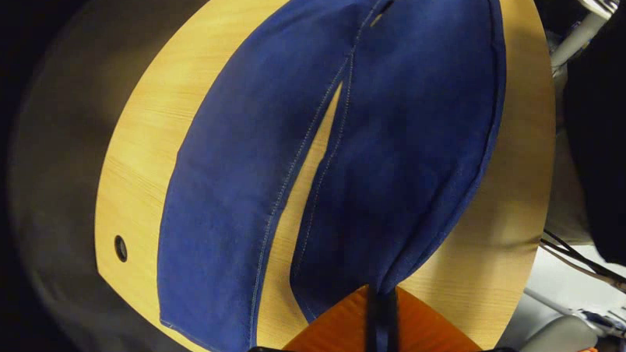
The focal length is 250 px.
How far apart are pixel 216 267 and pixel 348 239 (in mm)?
187

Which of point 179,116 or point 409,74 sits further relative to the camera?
point 179,116

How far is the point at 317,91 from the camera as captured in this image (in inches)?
11.35

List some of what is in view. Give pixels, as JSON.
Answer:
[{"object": "pale wooden desk", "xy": [140, 135]}]

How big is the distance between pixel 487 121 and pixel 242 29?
1.420ft

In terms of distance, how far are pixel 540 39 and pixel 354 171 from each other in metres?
0.390

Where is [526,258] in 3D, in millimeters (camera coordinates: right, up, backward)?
(228, -105, -184)

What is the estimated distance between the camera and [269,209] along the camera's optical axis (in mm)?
281

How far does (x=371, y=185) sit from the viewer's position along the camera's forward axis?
0.233 metres

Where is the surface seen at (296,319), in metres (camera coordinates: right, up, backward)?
(-0.032, -0.192, -0.254)

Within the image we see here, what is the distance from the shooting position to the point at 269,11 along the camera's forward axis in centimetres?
36.4

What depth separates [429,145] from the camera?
21.3cm

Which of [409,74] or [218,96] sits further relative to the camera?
[218,96]

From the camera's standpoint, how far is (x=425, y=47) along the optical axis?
0.234 metres

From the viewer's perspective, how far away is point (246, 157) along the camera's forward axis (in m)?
0.299

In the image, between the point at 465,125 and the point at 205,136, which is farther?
the point at 205,136

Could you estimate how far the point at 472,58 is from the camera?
0.207 metres

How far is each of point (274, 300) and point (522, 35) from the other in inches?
21.82
